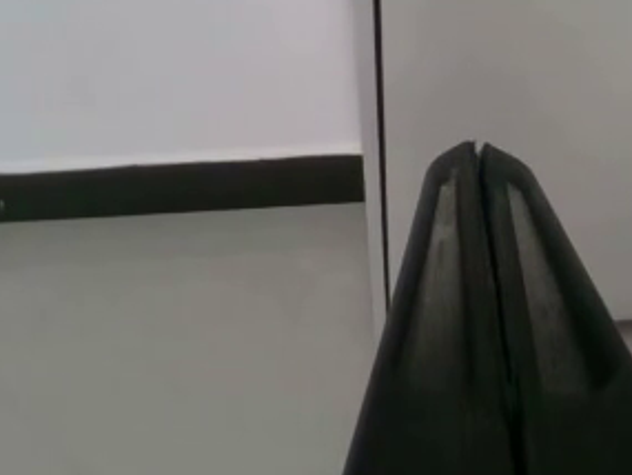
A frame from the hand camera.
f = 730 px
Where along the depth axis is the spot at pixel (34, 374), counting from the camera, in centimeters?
around 65.3 centimetres

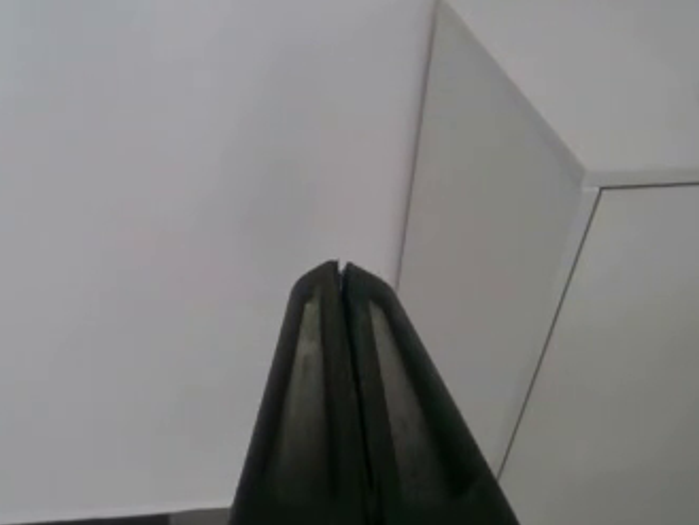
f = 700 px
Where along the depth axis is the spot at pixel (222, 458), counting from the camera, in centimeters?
around 78.1 centimetres

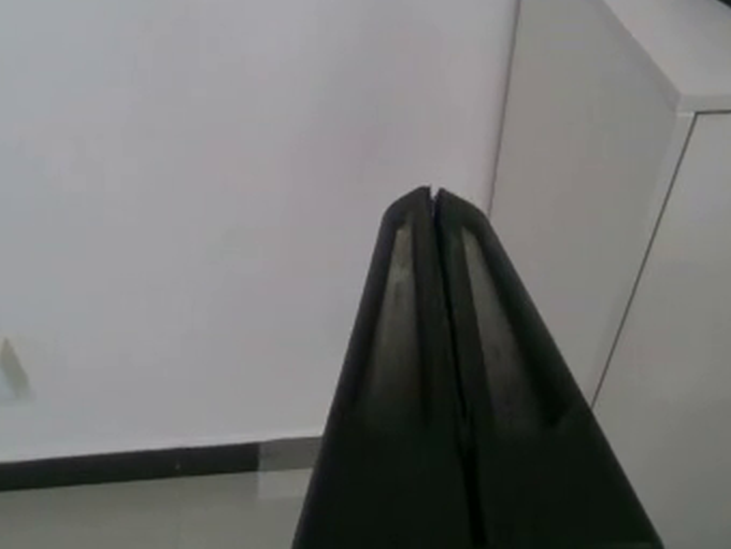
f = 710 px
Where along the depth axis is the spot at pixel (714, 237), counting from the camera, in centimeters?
around 34.2 centimetres

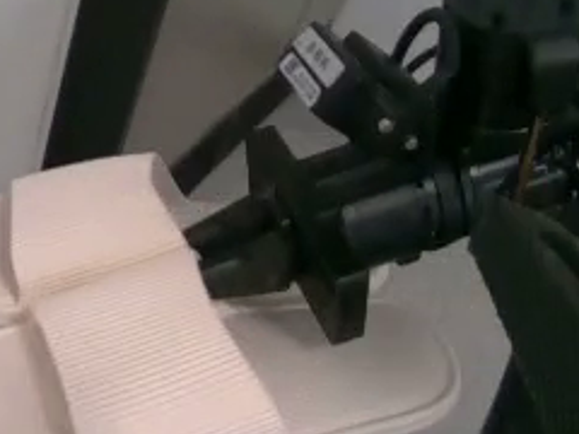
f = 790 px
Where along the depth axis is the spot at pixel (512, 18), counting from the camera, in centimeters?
around 33.9 centimetres

